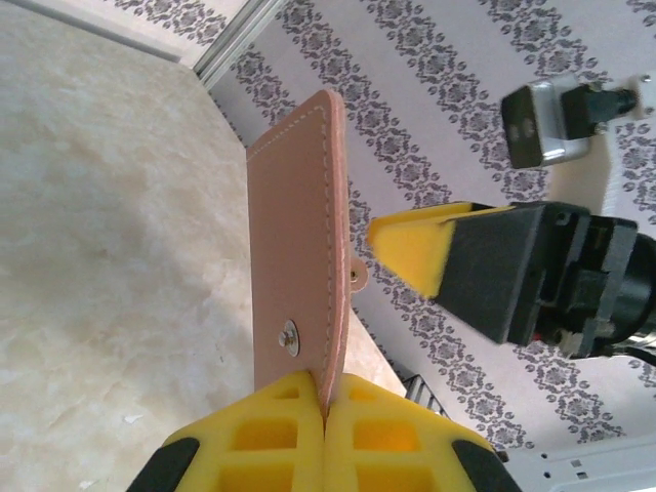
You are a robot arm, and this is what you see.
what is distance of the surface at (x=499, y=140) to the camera I'd estimate 63.9 cm.
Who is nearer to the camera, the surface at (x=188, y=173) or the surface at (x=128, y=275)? That would be the surface at (x=128, y=275).
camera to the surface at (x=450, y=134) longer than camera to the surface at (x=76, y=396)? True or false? true
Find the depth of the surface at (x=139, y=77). I'd say 59.7 cm.
